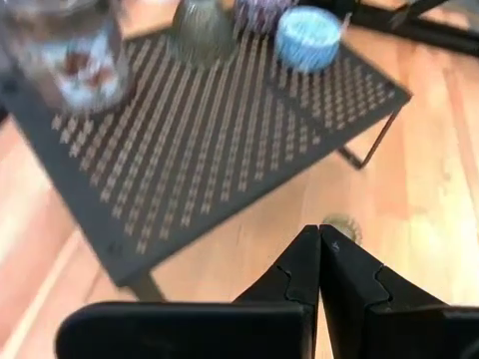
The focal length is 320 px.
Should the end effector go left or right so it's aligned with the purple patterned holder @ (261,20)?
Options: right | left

left

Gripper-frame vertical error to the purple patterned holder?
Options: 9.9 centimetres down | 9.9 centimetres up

9.9 centimetres up

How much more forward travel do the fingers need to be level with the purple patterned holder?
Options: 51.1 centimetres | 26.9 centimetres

26.9 centimetres

